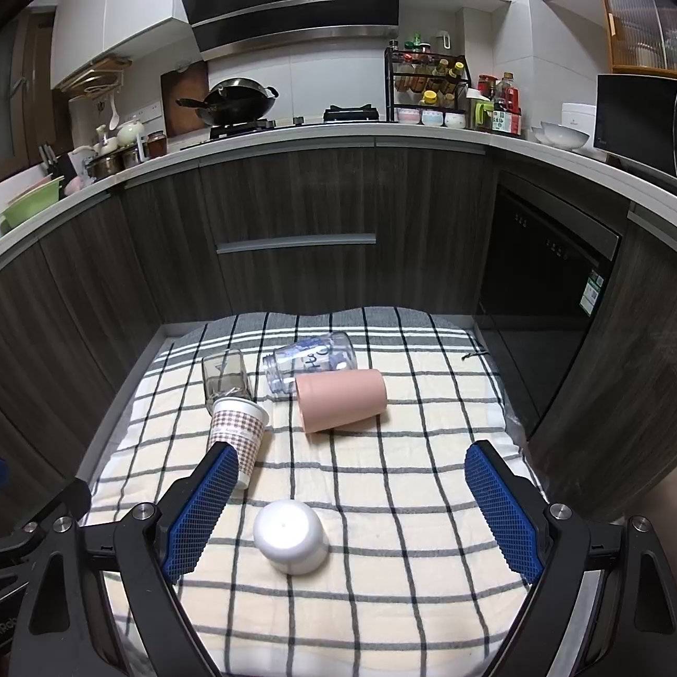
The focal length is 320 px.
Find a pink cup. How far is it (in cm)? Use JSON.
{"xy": [347, 396], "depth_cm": 38.2}
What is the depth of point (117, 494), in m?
0.321
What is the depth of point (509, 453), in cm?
36.5
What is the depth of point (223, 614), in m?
0.228
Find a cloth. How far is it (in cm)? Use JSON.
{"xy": [414, 588], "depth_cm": 25.5}
